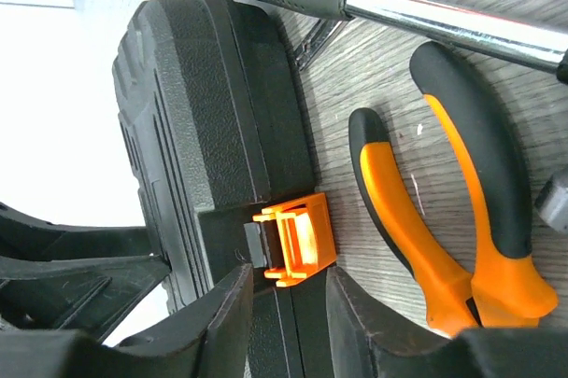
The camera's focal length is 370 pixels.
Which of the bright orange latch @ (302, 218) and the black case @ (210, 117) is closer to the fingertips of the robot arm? The bright orange latch is the nearer one.
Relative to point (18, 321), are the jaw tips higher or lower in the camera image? The jaw tips are higher in the camera image.
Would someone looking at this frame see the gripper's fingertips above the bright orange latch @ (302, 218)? No.
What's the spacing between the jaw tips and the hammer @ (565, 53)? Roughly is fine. roughly 4 in
